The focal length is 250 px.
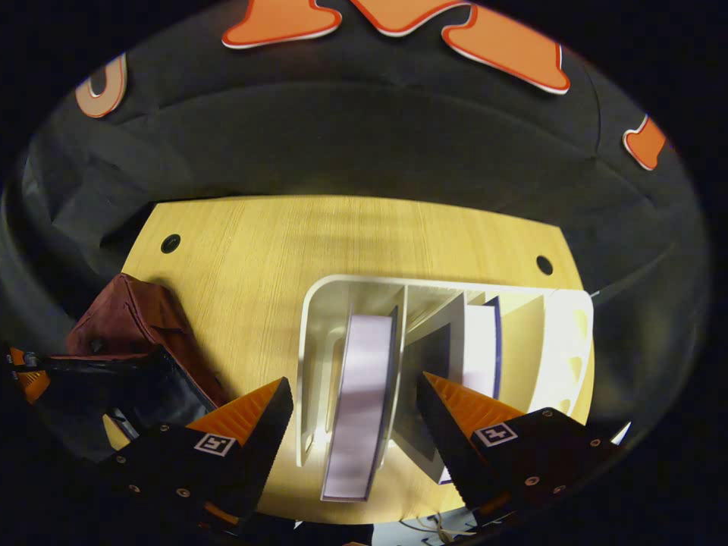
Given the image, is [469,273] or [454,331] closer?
[454,331]

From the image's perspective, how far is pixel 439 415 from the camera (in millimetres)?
104

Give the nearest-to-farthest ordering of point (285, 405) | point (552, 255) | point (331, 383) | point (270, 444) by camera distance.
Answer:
point (270, 444) < point (285, 405) < point (331, 383) < point (552, 255)

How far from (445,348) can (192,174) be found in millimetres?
504

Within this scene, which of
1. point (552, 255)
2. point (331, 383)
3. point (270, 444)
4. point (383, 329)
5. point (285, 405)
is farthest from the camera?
point (552, 255)

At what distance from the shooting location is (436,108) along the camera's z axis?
0.724 ft

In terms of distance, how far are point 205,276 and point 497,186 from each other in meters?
0.582

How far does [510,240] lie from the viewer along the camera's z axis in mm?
512

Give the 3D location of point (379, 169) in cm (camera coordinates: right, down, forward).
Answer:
(2.9, -19.9, 37.9)

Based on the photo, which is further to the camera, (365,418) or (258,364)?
(258,364)

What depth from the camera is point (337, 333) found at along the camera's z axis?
0.340 meters

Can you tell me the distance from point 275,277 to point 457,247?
35.9 cm

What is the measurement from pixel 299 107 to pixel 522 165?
35.5 cm

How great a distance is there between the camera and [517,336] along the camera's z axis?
24.5 centimetres

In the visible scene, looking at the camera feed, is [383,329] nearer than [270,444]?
No

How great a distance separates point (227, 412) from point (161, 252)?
19.37 inches

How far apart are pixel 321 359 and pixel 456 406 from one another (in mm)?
256

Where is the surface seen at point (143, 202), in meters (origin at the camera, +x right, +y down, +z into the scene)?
(-0.543, -0.208, 0.393)

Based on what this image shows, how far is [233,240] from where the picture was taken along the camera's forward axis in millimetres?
421

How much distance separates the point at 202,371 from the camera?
267 mm

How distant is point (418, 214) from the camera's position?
0.503 metres

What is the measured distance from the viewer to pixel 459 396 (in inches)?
4.31

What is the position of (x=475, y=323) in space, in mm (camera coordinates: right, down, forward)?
(75, 37, 147)
